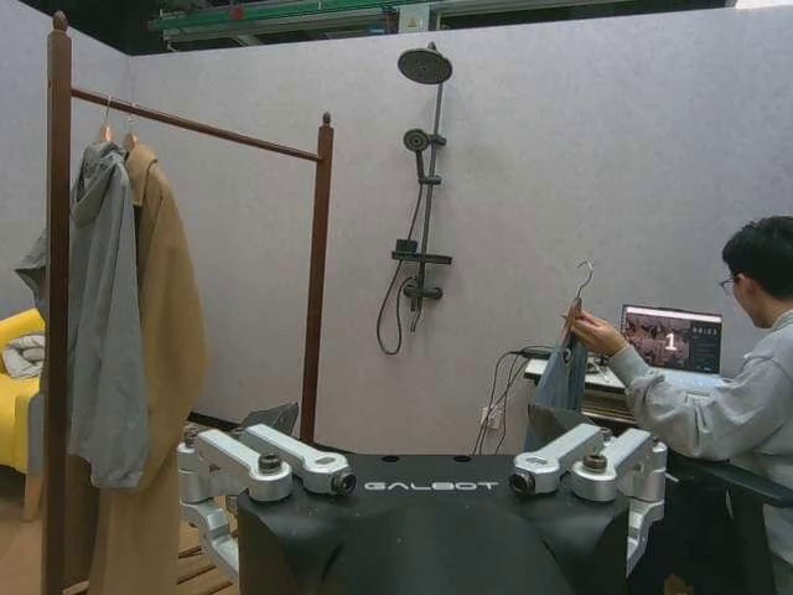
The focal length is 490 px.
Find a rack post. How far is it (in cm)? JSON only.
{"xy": [326, 130], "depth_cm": 151.2}
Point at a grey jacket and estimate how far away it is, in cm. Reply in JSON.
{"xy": [108, 430], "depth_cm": 94.2}
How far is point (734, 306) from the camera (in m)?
1.877
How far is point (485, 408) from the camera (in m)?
2.267
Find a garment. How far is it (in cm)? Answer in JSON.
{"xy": [741, 424], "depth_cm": 98.6}
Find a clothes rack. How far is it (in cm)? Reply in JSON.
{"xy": [62, 92], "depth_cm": 103.2}
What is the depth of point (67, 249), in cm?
106.9
